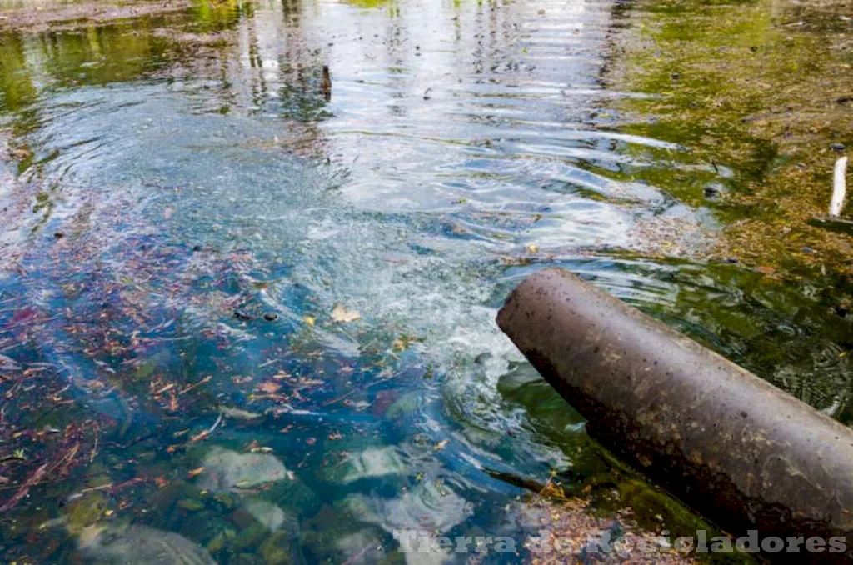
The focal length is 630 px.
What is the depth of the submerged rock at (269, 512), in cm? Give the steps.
Endpoints: (247, 498), (291, 531)
True size ≈ 26.2 cm
Size in pixels = √((291 - 247)² + (531 - 498)²) = 55 px
Distance from the camera = focal length × true size / size in pixels = 630 × 26.2 / 55 = 300.1 cm
